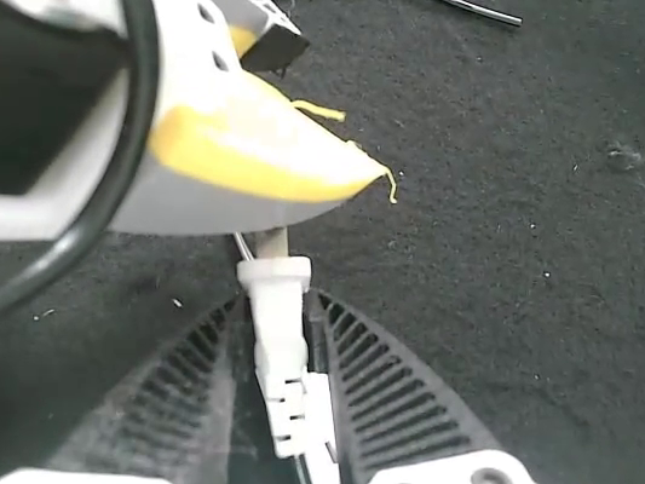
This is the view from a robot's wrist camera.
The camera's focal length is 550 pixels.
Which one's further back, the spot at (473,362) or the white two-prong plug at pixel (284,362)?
the spot at (473,362)

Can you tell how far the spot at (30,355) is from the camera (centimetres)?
17.3 centimetres

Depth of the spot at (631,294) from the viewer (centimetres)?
23.9 centimetres

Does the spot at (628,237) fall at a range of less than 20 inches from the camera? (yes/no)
yes

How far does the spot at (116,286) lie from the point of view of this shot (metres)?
0.188 metres

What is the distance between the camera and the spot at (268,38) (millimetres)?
129 millimetres

